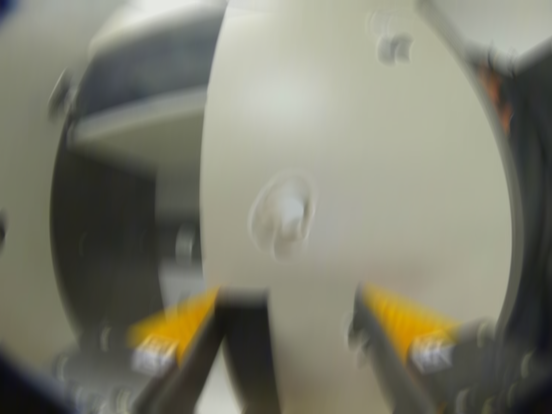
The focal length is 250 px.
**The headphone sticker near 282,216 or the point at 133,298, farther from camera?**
point at 133,298

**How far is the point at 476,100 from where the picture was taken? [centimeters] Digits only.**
13.7

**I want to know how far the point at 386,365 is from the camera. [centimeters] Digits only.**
7.5

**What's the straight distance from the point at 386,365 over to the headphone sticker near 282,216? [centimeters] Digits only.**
11.2

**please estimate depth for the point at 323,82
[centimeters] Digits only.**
15.3

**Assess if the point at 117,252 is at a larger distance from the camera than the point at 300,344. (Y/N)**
Y

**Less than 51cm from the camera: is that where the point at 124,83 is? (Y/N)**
Y

